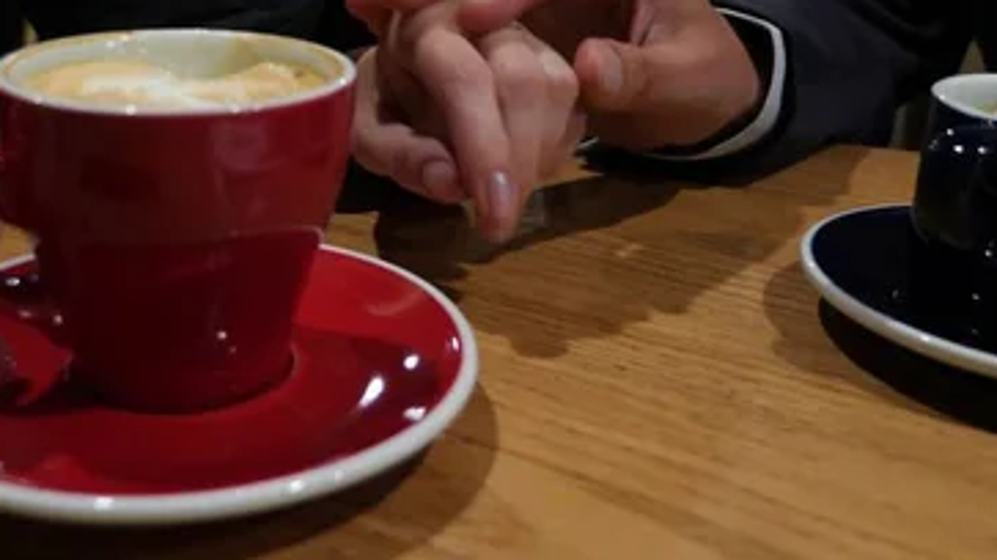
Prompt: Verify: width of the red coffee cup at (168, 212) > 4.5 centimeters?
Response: yes

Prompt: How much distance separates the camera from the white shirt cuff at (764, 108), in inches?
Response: Close to 29 inches.

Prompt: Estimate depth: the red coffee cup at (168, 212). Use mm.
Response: That's 480 millimeters.

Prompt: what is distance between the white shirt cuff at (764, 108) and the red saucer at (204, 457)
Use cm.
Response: roughly 32 centimeters

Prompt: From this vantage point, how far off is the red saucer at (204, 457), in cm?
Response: It's about 48 centimeters away.

